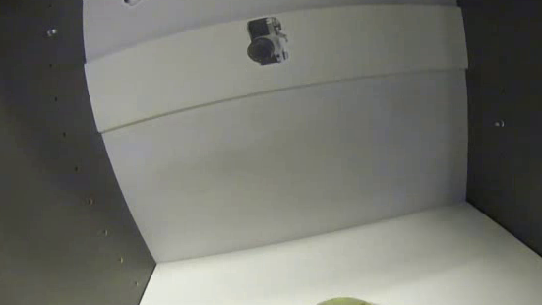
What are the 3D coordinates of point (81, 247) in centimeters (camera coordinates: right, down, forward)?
(-14.8, 7.3, 19.7)

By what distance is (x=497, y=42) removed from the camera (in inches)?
7.78

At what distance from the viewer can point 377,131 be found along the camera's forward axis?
0.27 m

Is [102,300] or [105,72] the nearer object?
[102,300]

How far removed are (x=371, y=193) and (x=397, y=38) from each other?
6.66 inches

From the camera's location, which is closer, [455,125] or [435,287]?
[435,287]

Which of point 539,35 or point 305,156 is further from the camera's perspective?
point 305,156

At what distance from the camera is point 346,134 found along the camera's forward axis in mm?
274

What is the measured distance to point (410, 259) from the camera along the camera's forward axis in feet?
0.76

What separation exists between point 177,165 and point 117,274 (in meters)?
0.12

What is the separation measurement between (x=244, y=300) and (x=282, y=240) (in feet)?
0.30

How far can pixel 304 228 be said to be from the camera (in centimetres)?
30.2

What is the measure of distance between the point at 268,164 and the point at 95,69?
0.649 feet

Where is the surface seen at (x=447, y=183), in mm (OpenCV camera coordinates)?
(182, 34, 289)

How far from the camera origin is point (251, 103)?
10.56 inches

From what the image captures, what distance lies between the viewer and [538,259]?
6.73 inches

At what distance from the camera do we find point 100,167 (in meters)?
0.26
